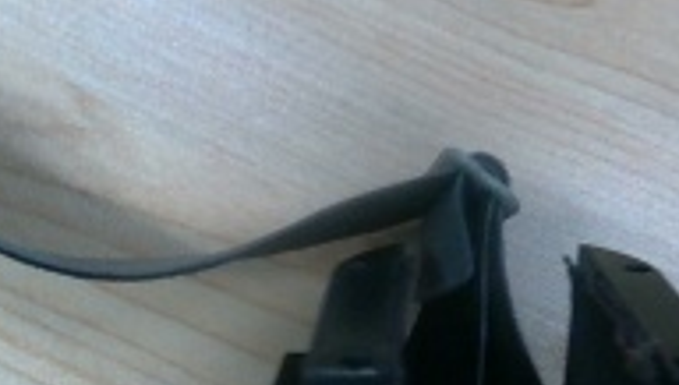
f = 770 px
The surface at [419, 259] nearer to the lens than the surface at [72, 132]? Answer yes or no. Yes.
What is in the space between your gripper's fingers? A dark object with a narrow tip
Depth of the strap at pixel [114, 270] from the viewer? Approx. 4.6 inches.
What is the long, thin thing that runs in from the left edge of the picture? It is a grey strap.
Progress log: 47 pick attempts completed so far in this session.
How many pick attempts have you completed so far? 47 pick attempts
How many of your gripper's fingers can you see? Two
